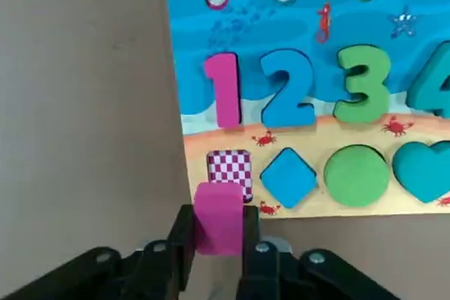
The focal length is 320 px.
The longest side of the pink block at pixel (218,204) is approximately 3.2 cm.
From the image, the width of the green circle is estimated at 3.2 cm.
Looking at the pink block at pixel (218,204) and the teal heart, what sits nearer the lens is the pink block.
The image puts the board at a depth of 15.3 cm.
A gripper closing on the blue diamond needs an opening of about 2.6 cm.
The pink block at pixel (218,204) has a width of 2.0 cm.
